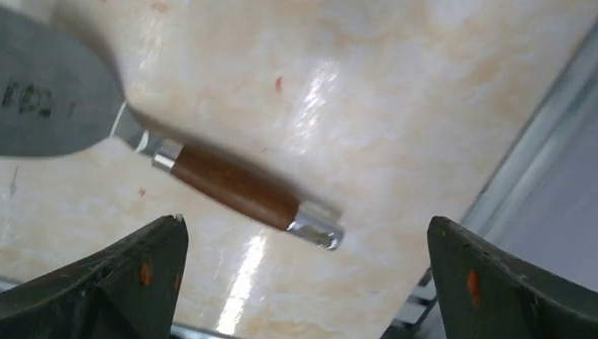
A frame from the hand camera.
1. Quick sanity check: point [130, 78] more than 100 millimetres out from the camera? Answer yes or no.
Yes
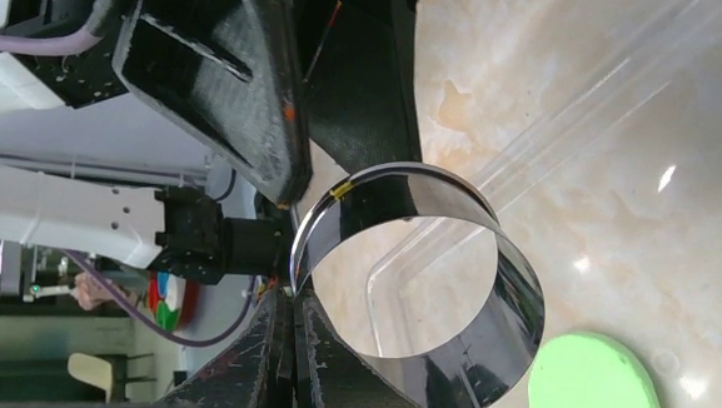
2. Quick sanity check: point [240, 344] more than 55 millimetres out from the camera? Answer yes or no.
Yes
